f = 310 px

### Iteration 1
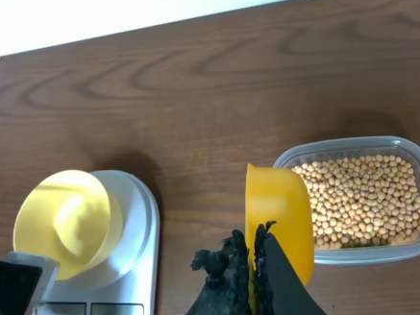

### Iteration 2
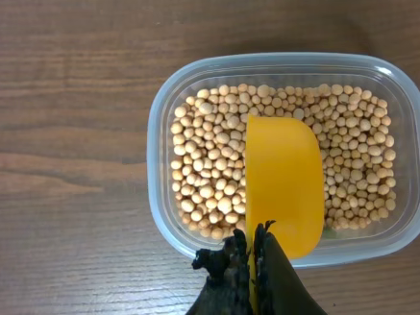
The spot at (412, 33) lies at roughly 241 millimeters from the camera.
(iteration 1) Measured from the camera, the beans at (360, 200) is 300 millimeters away.
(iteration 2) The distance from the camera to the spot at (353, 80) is 183 millimeters.
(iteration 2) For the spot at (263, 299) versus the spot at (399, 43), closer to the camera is the spot at (263, 299).
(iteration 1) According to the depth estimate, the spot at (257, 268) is 79 millimeters from the camera.
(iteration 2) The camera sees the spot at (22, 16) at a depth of 265 millimeters.
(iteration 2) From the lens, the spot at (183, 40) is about 254 millimeters away.
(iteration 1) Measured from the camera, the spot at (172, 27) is 522 millimeters away.
